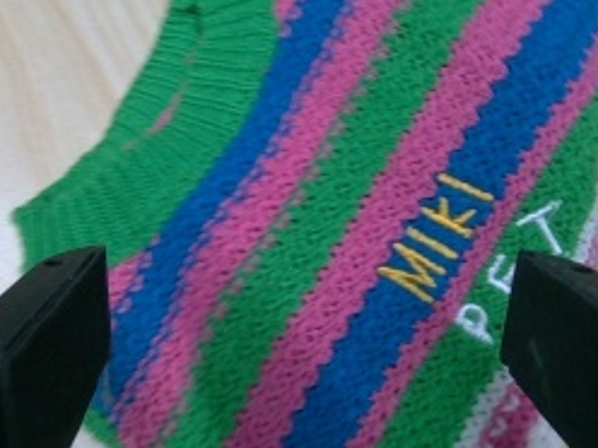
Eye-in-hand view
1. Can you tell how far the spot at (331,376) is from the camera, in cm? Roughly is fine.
13 cm.
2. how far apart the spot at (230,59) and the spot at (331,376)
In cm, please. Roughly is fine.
9 cm.
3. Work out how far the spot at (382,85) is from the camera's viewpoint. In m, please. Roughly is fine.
0.15 m.
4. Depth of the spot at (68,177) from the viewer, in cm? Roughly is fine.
15 cm.
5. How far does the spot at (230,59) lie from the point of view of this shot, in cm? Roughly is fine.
15 cm.
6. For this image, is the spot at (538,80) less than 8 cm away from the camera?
No.
